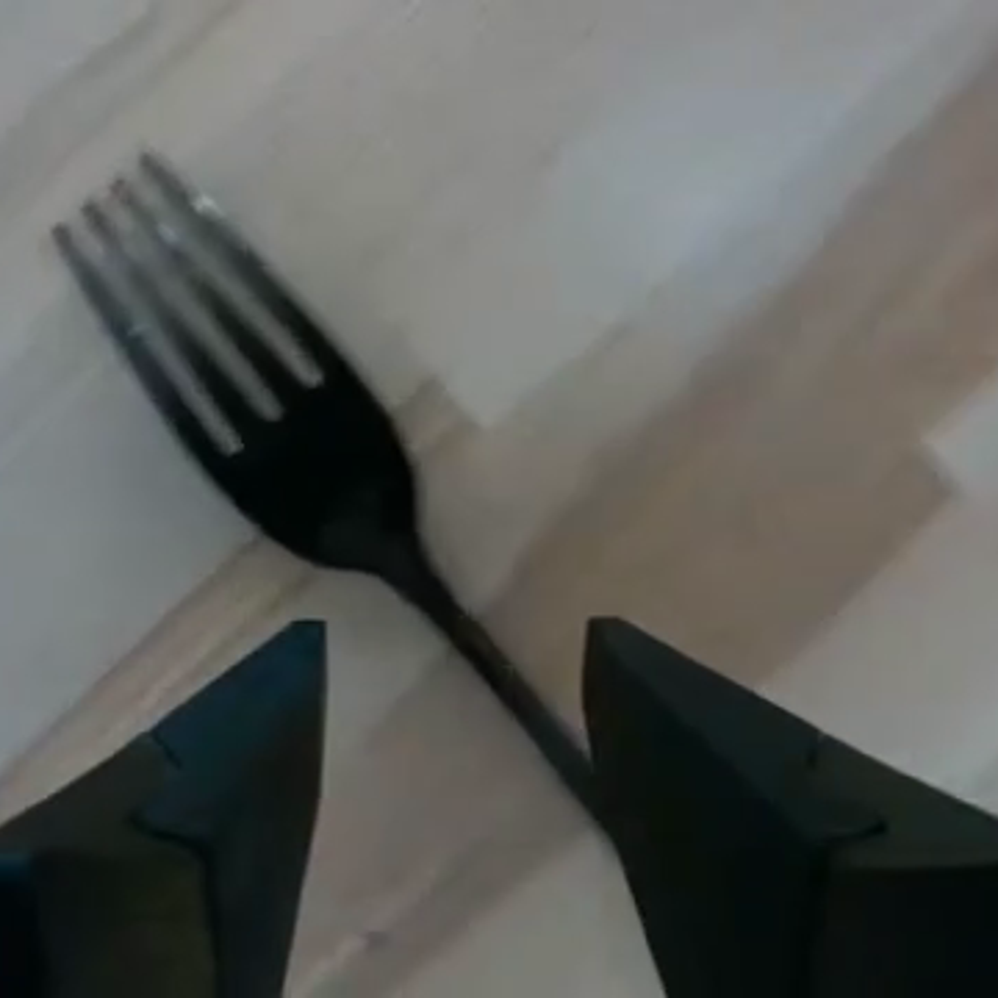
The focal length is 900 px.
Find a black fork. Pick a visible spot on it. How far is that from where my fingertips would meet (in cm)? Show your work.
Where the fingertips would meet: pixel (469, 663), depth ≈ 11.0 cm
Black fork: pixel (284, 475), depth ≈ 11.1 cm
Ahead = object depth − fingertip depth = 11.1 − 11.0 = 0.1 cm
Right of the fingertips ≈ -2.3 cm
Down from the fingertips ≈ -2.3 cm
Total distance = √(ahead² + right² + down²) = √(0.1² + (-2.3)² + (-2.3)²) = 3.3 cm
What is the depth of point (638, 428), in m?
0.125
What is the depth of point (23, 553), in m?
0.122
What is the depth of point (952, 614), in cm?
13.3
